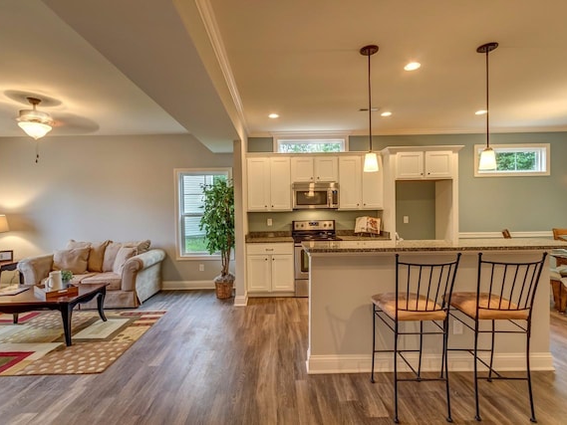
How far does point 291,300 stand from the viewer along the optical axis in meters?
4.66

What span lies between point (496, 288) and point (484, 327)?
14.2 inches

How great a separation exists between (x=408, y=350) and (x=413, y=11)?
8.51 ft

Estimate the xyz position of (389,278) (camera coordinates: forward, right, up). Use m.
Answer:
(2.61, 0.91, -0.57)

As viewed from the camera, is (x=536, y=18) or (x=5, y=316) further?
(x=5, y=316)

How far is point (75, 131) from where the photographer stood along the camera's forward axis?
4.89 m

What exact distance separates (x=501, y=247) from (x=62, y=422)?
11.4 ft

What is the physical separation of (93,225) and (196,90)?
158 inches

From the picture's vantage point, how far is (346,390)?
2.34m

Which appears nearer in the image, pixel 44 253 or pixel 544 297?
pixel 544 297

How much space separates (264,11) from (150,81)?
1.01 meters

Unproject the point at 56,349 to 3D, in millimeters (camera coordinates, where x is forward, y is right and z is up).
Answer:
(3001, -2337, -1413)

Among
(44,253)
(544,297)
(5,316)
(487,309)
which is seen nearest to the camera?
(487,309)

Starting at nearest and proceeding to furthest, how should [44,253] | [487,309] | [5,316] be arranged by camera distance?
[487,309], [5,316], [44,253]

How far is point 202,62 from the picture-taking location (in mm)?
2029

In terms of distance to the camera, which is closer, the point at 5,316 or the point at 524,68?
the point at 524,68

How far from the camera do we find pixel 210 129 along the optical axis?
3760 mm

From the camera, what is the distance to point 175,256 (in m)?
5.29

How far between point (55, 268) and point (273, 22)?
15.3 ft

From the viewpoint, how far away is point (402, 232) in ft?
17.5

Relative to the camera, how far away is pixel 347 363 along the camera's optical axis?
261cm

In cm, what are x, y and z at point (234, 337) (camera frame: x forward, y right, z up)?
(328, -54, -139)

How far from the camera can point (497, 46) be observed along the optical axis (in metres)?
2.59
